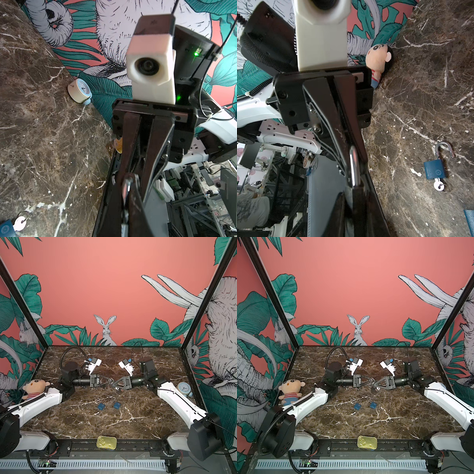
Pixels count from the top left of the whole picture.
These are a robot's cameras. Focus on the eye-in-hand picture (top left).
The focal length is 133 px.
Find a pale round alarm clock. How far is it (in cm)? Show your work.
Pixel: (80, 90)
Edge pixels: (72, 99), (88, 86)
Span in the image = sqrt((88 - 72)**2 + (99 - 86)**2) = 21 px
Actual span ~ 8.6 cm
Depth = focal length * actual span / span in the image = 133 * 8.6 / 21 = 54.5 cm
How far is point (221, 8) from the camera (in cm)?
50.8
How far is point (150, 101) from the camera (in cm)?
16.4
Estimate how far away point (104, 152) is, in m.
0.555
